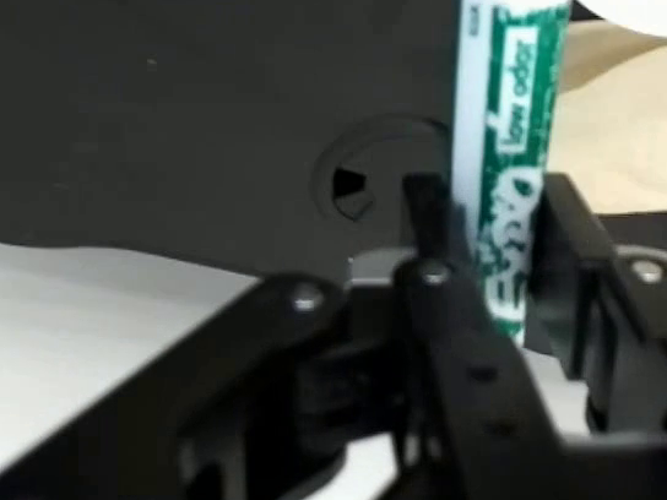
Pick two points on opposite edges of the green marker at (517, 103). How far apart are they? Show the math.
Physical size ≈ 1.6 cm
Endpoints: (454, 102), (554, 105)
Apparent size = √((554 − 454)² + (105 − 102)²) = 100 px
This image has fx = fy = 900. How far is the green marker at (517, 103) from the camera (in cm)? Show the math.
Depth = focal length × physical size / apparent size = 900 × 1.6 / 100 = 14.4 cm
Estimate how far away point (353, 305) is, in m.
0.12
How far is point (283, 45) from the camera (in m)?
0.35
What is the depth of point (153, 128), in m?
0.37
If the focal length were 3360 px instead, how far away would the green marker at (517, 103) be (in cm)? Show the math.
Depth = focal length × physical size / apparent size = 3360 × 1.6 / 100 = 53.8 cm
